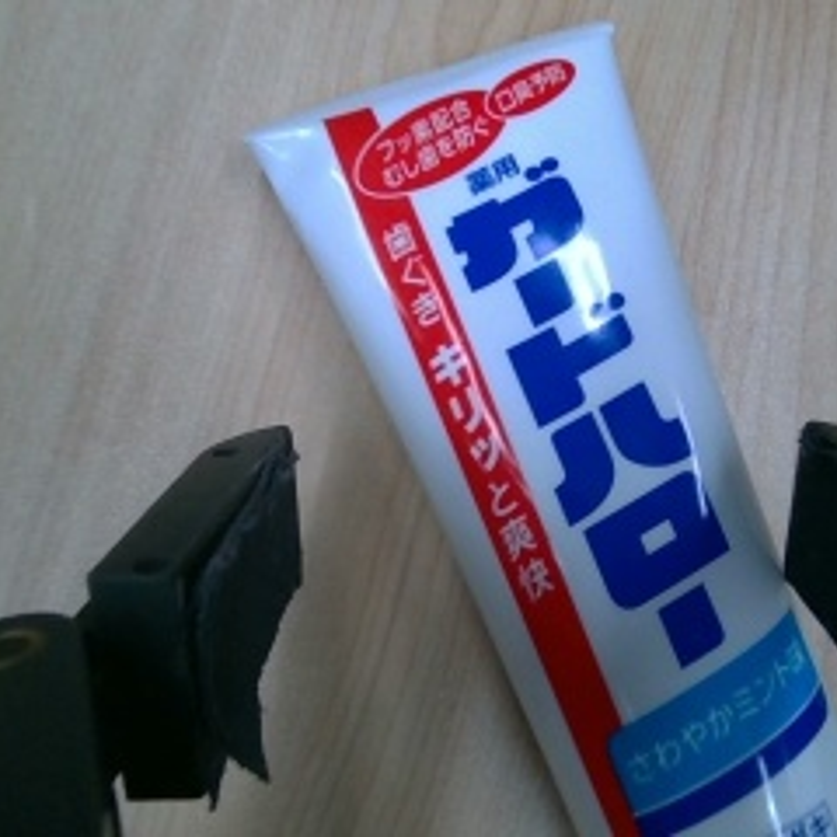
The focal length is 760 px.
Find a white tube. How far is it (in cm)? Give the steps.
Position in the image: (563, 434)
Endpoints: (444, 521), (732, 424)
Span in pixels = √((732 − 444)² + (521 − 424)²) = 304 px
True span ≈ 4.3 cm
Depth = focal length × true span ÷ span in pixels = 760 × 4.3 ÷ 304 = 10.8 cm
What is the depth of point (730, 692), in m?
0.106
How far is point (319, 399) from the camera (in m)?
0.125
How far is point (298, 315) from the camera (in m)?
0.125
